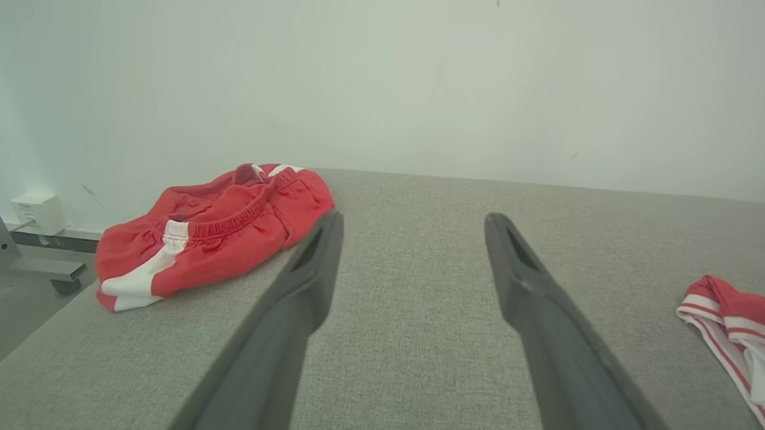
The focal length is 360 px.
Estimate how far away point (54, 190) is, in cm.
80.5
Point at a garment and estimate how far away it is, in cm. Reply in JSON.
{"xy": [216, 225], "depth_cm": 30.8}
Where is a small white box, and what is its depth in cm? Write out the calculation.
Position in the image: (39, 207)
Edge pixels: (32, 192), (48, 235)
Span in pixels = sqrt((48 - 32)^2 + (235 - 192)^2) = 46 px
Actual span: about 10.7 cm
Distance = focal length * actual span / span in pixels = 360 * 10.7 / 46 = 83.7 cm
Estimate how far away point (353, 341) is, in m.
0.246
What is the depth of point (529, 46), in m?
0.584
